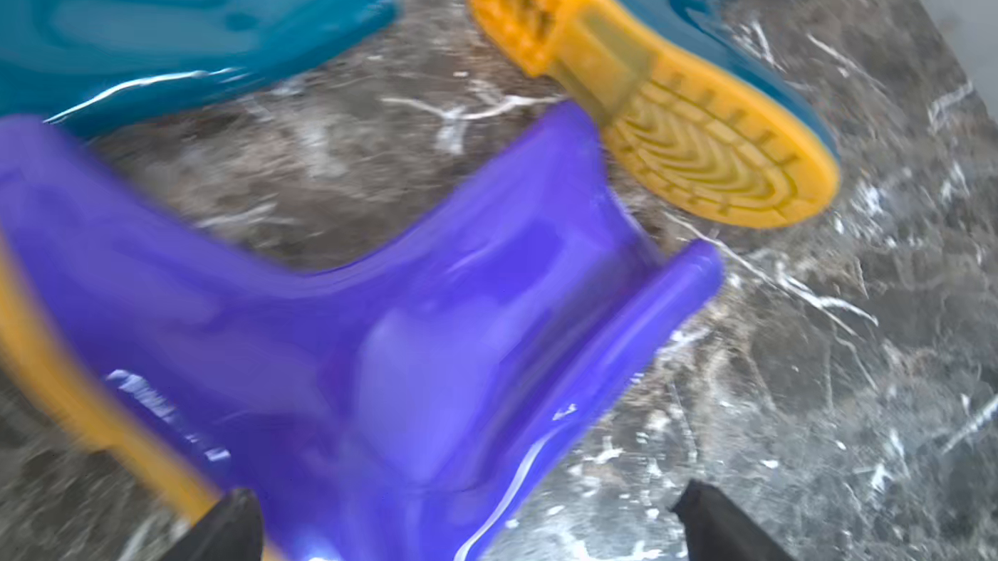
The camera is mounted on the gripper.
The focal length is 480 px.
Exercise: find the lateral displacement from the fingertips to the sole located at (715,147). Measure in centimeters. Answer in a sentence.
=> Laterally, the sole located at (715,147) lies away from the gripper tips by 13.7 cm right.
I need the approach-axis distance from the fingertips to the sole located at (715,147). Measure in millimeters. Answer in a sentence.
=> Looking down the gripper's axis, the fingertips are behind the sole located at (715,147) by 197 mm.
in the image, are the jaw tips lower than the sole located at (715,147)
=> Yes.
